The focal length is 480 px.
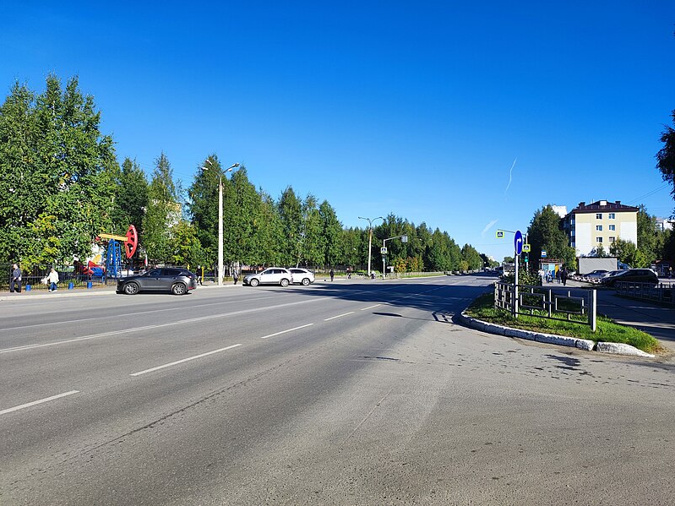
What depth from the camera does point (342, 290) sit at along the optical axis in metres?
36.9

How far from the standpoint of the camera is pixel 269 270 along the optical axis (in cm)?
4587

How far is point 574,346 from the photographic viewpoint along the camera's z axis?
1084 cm

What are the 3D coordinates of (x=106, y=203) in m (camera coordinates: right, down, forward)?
(-17.86, -3.85, 36.98)

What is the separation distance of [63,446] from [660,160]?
99.0 feet

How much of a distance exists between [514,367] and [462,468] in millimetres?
4897

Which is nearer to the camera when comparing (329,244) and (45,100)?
(45,100)

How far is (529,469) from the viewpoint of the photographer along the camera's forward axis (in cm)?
398

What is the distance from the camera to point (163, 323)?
45.8 feet

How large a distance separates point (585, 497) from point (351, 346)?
22.9ft

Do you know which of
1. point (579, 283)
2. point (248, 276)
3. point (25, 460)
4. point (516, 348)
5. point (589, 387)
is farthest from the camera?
point (579, 283)

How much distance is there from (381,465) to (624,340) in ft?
28.9

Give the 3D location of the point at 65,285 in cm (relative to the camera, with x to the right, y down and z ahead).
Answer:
(-2014, 238, 3536)

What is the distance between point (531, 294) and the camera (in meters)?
14.1

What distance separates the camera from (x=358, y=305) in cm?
2191

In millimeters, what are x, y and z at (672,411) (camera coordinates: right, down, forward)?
(3964, 1878, 5652)

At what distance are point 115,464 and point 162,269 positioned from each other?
29.4 m

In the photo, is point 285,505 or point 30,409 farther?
point 30,409

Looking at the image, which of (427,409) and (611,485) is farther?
(427,409)

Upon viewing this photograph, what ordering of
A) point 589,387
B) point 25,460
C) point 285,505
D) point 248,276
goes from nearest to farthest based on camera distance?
point 285,505, point 25,460, point 589,387, point 248,276

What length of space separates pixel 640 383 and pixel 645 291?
24.1 m

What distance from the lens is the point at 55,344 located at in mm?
9994

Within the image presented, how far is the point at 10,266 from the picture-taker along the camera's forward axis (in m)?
31.8
